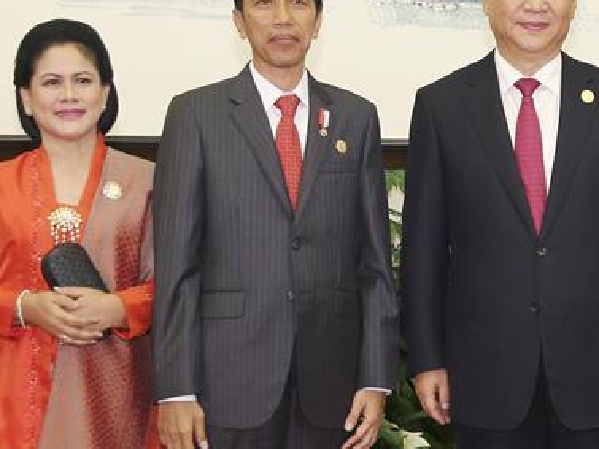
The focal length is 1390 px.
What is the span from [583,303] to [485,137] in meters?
0.38

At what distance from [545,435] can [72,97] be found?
1.13 metres

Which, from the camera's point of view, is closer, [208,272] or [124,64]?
[208,272]

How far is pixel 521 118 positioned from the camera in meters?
2.75

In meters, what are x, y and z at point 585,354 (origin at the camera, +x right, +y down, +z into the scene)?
(0.55, 0.25, 2.64)

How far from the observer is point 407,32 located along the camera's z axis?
15.8ft

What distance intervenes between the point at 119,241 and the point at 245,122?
1.09ft

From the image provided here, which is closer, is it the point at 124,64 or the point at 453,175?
the point at 453,175

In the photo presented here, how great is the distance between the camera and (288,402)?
2655mm

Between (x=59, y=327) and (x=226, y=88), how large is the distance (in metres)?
0.57

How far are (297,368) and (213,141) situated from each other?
46 centimetres

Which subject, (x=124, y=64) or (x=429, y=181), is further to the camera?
(x=124, y=64)

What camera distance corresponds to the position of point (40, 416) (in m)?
2.66

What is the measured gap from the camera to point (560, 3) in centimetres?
270

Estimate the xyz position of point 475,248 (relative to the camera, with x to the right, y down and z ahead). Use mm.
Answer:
(343, 46, 2697)

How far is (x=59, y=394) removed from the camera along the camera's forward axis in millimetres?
2645

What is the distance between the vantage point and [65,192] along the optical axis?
8.97 feet

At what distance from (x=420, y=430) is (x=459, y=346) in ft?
4.74

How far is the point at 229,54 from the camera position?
189 inches

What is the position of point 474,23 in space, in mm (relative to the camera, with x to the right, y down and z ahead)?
(603, -696, 4803)

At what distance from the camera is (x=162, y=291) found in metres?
2.60
